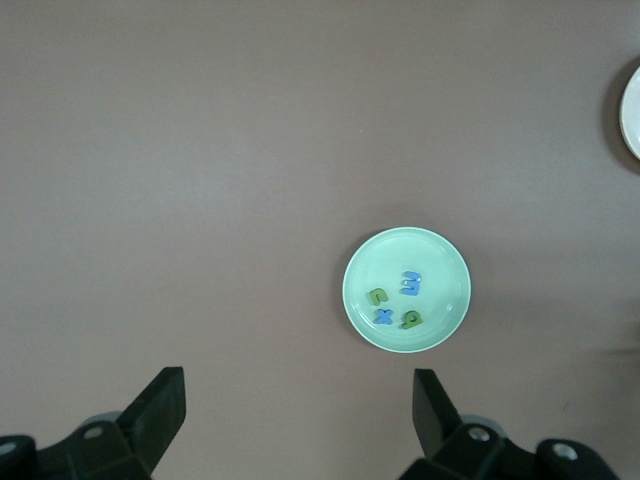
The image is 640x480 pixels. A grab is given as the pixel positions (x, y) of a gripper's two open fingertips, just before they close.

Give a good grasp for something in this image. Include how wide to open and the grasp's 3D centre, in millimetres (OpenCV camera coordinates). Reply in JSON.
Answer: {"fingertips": [[394, 354], [409, 303]], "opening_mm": 88, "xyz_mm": [129, 138, 633]}

